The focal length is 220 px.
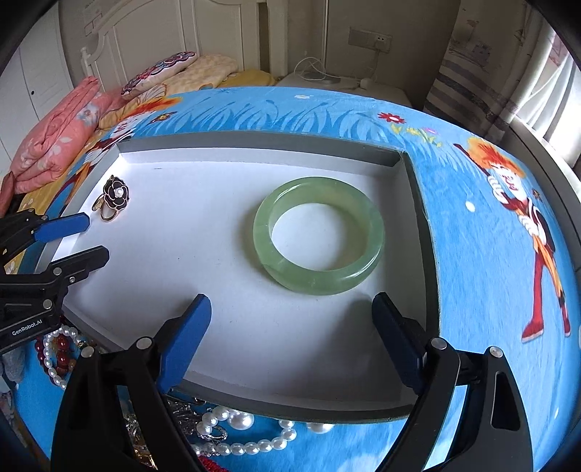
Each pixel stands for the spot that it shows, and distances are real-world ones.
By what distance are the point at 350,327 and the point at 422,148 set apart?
0.22 meters

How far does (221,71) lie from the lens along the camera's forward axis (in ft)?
2.31

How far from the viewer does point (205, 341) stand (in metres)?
0.11

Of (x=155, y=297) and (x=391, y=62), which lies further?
(x=391, y=62)

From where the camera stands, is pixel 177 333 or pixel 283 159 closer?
pixel 177 333

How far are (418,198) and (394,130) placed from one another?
154 mm

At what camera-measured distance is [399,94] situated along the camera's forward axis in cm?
68.7

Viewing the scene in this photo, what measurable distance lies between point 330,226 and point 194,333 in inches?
3.99

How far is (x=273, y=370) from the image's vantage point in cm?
9.9

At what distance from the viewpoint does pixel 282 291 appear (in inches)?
4.79

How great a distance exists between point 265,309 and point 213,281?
0.116 feet

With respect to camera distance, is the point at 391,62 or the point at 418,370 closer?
the point at 418,370

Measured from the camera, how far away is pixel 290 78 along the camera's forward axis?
733mm

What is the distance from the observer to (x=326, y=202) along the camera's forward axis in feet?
0.49

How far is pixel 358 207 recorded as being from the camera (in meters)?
0.14

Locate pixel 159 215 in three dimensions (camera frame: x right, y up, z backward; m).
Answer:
(-0.102, 0.019, -0.151)

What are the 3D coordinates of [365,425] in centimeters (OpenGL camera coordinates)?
(3.9, -9.8, -8.4)

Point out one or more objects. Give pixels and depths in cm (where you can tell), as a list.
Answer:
- black flower (113, 195): 14.6 cm
- blue cartoon bedsheet (472, 235): 14.6 cm
- green jade bangle (319, 235)
